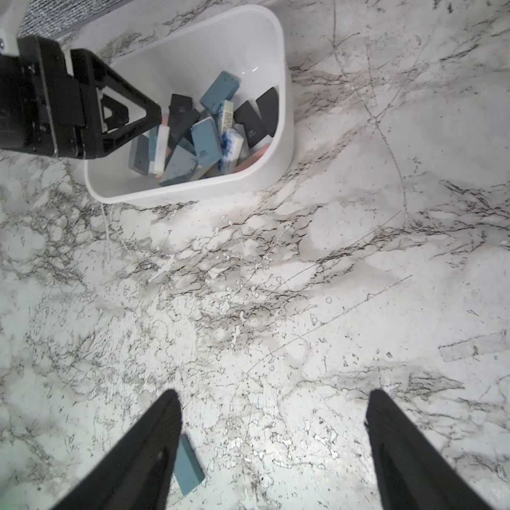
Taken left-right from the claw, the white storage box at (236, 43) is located 4.6 cm to the left.
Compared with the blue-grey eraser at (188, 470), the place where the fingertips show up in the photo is higher.
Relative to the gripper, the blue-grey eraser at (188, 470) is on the left.
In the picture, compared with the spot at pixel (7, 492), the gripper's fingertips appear higher.
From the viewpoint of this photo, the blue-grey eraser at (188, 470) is 29.0 cm away.
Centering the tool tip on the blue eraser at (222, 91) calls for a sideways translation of 6.6 cm to the left.
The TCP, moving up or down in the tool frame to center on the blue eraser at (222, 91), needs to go 9.1 cm up.
